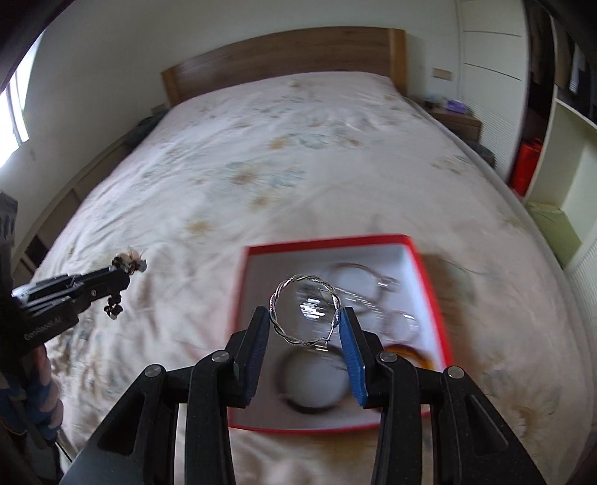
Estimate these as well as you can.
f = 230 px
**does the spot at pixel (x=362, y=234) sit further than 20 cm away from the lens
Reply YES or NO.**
YES

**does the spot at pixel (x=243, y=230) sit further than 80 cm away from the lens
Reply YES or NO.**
NO

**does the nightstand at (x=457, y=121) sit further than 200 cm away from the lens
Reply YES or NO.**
NO

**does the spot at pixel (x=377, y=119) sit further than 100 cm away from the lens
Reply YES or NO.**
NO

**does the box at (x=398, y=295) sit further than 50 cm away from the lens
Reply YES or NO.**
NO

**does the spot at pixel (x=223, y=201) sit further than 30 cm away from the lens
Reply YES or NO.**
YES

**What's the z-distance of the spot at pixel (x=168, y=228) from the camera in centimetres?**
39.1 cm.

